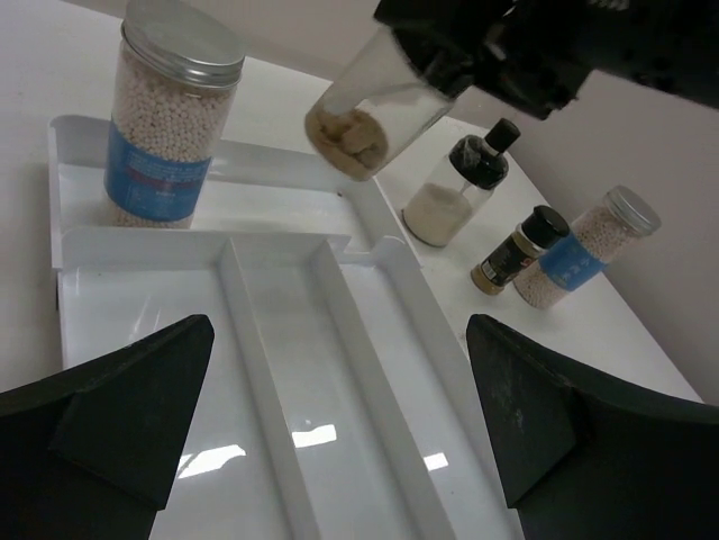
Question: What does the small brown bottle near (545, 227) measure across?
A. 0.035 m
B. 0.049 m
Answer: A

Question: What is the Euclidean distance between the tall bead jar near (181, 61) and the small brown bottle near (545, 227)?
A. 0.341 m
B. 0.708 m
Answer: A

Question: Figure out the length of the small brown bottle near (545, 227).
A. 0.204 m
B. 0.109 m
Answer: B

